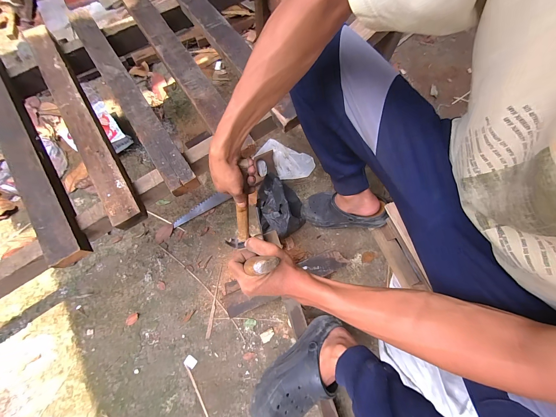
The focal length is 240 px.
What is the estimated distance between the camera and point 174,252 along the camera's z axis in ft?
2.490

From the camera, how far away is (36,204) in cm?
46.9

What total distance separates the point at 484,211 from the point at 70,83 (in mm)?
823

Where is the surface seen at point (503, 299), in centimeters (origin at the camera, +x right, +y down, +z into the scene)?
(28.1, 11.4, 29.4)

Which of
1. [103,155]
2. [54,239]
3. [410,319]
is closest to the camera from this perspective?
[410,319]

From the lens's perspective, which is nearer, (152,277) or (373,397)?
(373,397)

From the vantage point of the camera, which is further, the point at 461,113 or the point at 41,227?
the point at 461,113

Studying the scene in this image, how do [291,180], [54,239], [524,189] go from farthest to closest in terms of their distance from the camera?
[291,180] → [54,239] → [524,189]

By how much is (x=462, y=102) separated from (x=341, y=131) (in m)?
0.967

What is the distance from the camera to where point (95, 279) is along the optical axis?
0.721 m

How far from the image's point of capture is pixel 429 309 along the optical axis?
266 mm

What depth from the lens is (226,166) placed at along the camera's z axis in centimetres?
37.7

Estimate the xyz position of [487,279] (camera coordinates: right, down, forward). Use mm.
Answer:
(280, 95, 315)

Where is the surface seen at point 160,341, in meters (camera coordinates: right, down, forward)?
(-0.336, 0.382, 0.678)

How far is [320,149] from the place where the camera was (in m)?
0.556

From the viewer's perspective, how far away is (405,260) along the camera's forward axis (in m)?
0.705

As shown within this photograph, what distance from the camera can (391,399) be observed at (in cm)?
34.0

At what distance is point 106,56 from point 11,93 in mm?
252

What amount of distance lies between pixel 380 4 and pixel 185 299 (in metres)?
0.774

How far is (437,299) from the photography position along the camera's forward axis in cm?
27.4

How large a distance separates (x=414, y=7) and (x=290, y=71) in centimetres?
14.8

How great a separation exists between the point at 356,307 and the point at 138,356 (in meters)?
0.672

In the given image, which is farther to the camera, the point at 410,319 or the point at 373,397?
the point at 373,397
